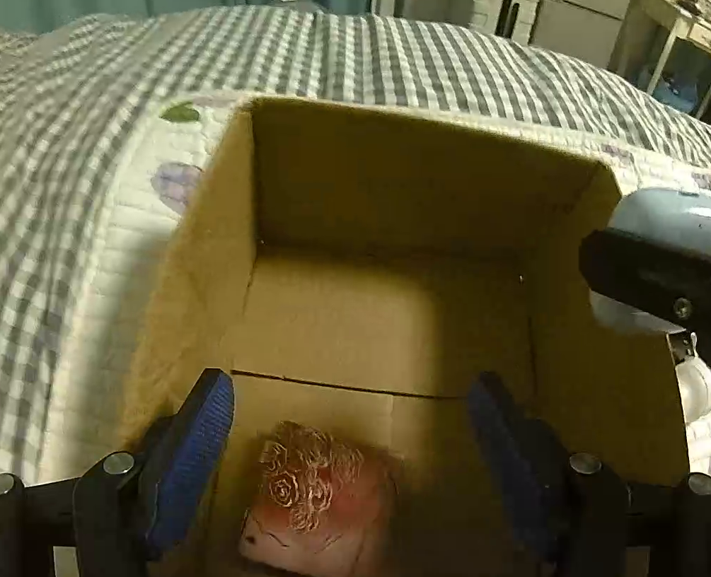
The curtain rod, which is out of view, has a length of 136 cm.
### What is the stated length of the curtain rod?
136 cm

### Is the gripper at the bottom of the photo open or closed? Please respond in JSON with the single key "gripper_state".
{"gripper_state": "open"}

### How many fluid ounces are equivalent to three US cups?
Three US cups are equivalent to 24 US fluid ounces.

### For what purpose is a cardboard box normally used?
Storing or transporting items

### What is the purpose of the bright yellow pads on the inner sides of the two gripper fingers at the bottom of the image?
The pads on the inner sides of those gripper fingers are blue, not yellow.

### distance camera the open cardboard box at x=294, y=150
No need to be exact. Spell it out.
Two hundred six millimetres

